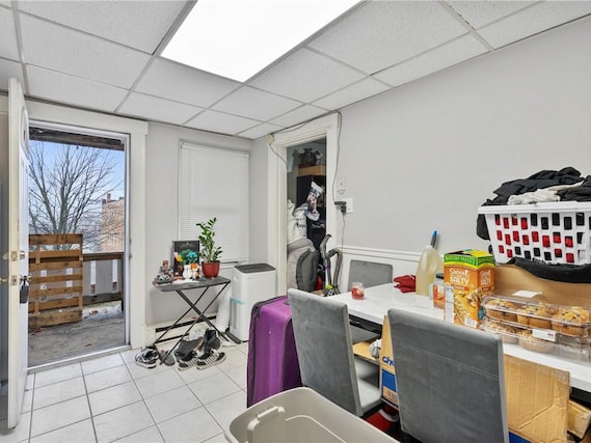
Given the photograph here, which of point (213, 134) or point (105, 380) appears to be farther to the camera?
point (213, 134)

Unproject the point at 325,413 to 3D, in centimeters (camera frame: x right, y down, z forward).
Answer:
(11, 70, 112)

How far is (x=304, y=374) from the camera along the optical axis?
4.94 feet

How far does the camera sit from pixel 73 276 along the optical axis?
154 inches

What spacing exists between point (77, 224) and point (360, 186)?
13.0ft

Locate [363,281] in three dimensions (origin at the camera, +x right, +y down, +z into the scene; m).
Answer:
(0.56, 0.50, 2.59)

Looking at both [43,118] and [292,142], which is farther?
[292,142]

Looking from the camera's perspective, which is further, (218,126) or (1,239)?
(218,126)

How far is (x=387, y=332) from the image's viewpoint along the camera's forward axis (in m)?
1.34

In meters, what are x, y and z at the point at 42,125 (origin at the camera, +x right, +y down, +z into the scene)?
(-2.31, -0.88, 2.68)

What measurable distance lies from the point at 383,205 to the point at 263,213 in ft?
5.69

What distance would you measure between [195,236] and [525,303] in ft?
10.5

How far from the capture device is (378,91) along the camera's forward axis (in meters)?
2.51

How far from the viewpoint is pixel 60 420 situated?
200 cm

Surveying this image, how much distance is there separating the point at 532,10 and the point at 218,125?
8.86 feet

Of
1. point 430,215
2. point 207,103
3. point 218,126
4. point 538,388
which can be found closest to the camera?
point 538,388

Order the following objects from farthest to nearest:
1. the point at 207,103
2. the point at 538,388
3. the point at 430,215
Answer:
the point at 207,103 → the point at 430,215 → the point at 538,388

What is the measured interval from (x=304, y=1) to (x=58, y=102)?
8.17 ft

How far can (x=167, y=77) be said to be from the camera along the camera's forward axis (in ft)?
7.15

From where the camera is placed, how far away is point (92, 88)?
236cm

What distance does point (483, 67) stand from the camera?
199 centimetres

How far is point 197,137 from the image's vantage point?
3.59m

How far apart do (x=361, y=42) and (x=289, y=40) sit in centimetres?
42
